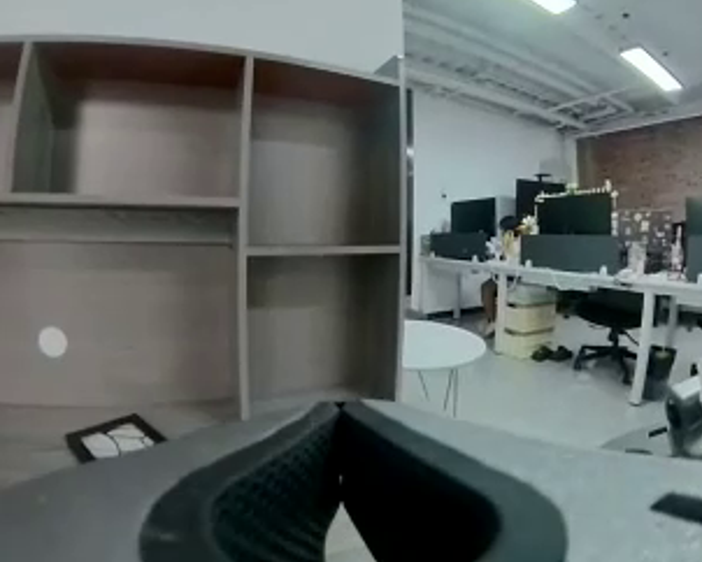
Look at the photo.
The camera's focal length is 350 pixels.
the depth at point (x=593, y=205), in m? Return JSON.
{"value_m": 2.2}
Of point (x=317, y=70) and point (x=531, y=189), which sits deeper in the scene? Return JSON.
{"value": "point (x=531, y=189)"}
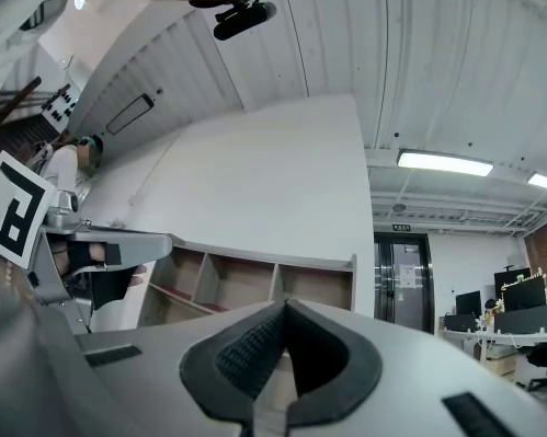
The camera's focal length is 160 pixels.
the depth at point (x=278, y=272), in m? Return JSON.
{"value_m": 0.6}
Of point (x=157, y=156) and point (x=228, y=139), which sits deeper in the scene? Return JSON.
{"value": "point (x=157, y=156)"}
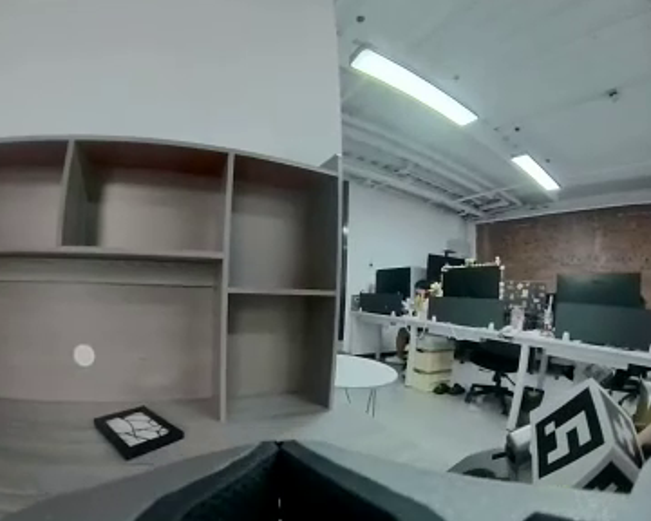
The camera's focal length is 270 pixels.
the depth at point (x=58, y=132), in m? Return JSON.
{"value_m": 0.5}
Of point (x=264, y=407) and point (x=387, y=357), which sits deeper in the scene? Return JSON.
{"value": "point (x=387, y=357)"}
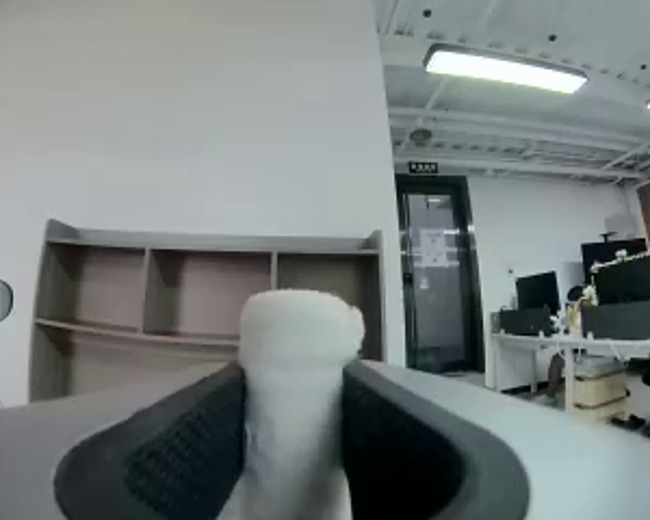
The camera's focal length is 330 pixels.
the depth at point (x=245, y=228), in m? Return JSON.
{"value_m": 0.9}
Of point (x=180, y=315) and point (x=278, y=70), which sits deeper in the scene? Return JSON.
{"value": "point (x=278, y=70)"}
